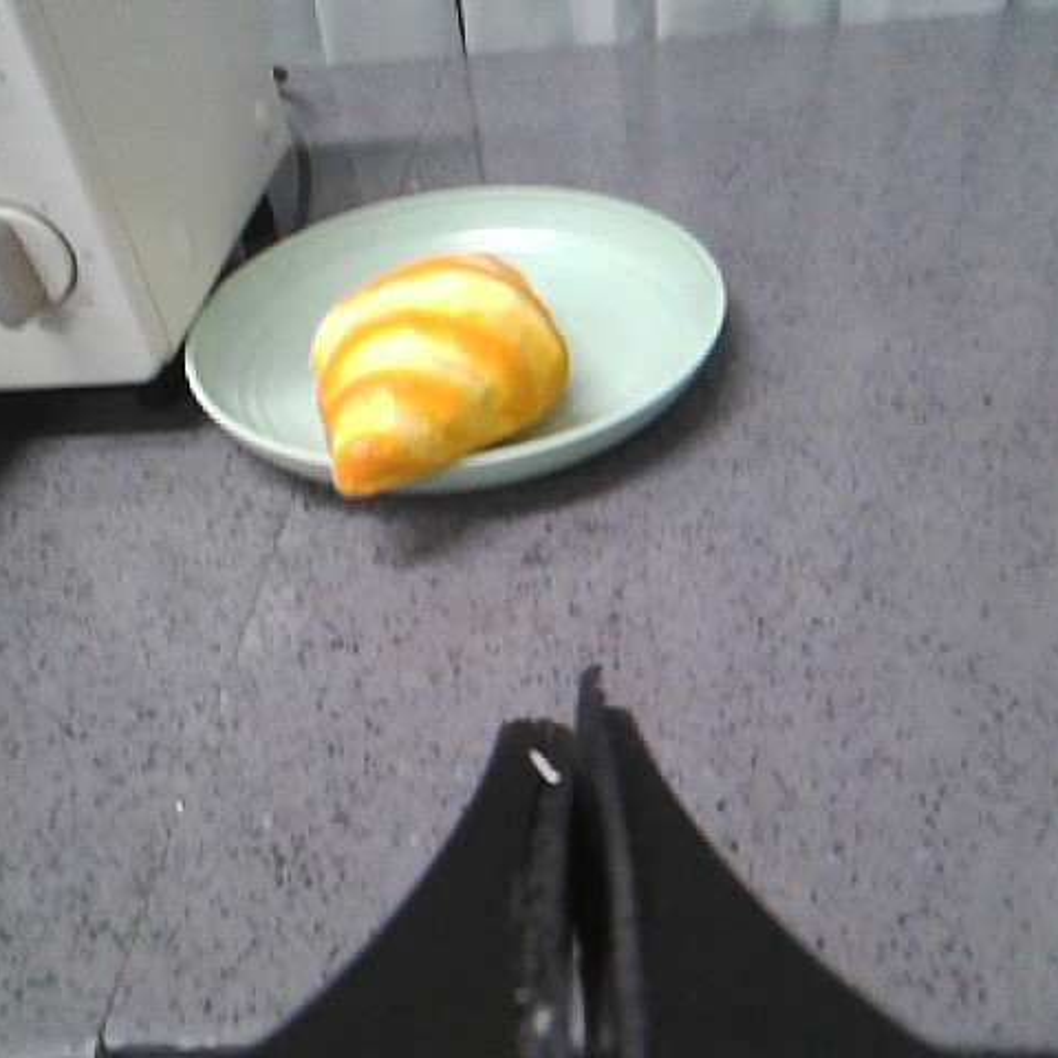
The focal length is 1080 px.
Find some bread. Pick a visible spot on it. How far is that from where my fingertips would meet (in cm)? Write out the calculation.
Where the fingertips would meet: pixel (576, 801), depth ≈ 11.7 cm
Bread: pixel (439, 358), depth ≈ 31.5 cm
Forward = object depth - fingertip depth = 31.5 - 11.7 = 19.8 cm
Right of the fingertips ≈ -3.5 cm
Down from the fingertips ≈ -7.4 cm
Straight-line distance = sqrt(forward^2 + right^2 + down^2) = sqrt(19.8^2 + (-3.5)^2 + (-7.4)^2) = 21.4 cm
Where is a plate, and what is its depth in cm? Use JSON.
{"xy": [631, 287], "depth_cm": 43.0}
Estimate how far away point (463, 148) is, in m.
0.580
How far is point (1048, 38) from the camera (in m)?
0.621
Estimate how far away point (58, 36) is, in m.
0.316
